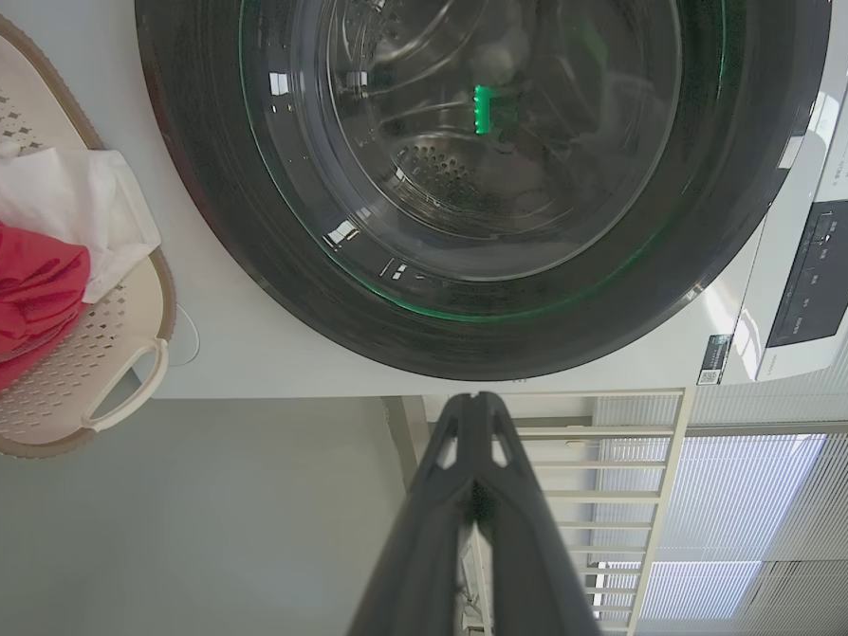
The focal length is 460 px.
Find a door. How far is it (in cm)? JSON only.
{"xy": [473, 332], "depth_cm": 41.9}
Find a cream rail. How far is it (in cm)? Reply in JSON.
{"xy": [625, 492], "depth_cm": 180.7}
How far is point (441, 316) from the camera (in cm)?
41.6
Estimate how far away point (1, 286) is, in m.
0.317
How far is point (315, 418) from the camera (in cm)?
106.7
